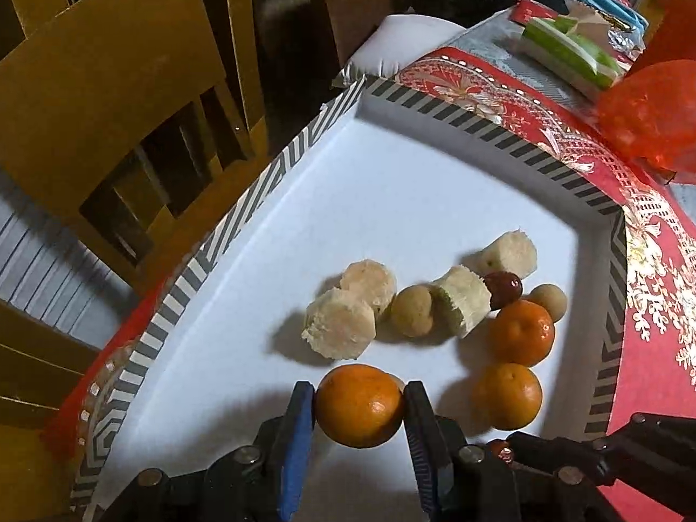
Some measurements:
Input: For the small orange at column 358, row 400, is its width over 6 centimetres?
A. Yes B. No
Output: B
Input: How far away from the viewer does the small orange at column 358, row 400 sit?
A. 17.2 centimetres B. 10.7 centimetres C. 4.1 centimetres D. 6.6 centimetres
Output: B
